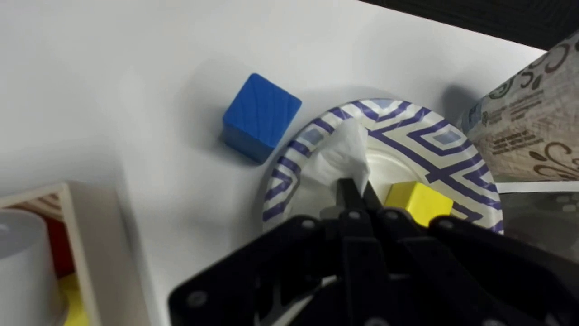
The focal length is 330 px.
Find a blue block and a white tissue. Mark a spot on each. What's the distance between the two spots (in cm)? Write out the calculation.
Blue block: pixel (262, 110), depth: about 16.6 cm
White tissue: pixel (336, 162), depth: about 17.7 cm
Gap across the image: about 4.6 cm
Depth gap = 17.7 - 16.6 = 1.1 cm
Distance = sqrt(gap across the image^2 + depth gap^2) = sqrt(4.6^2 + 1.1^2) = 4.7 cm
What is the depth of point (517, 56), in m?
0.275
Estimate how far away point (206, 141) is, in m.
0.224
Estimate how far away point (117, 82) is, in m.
0.219
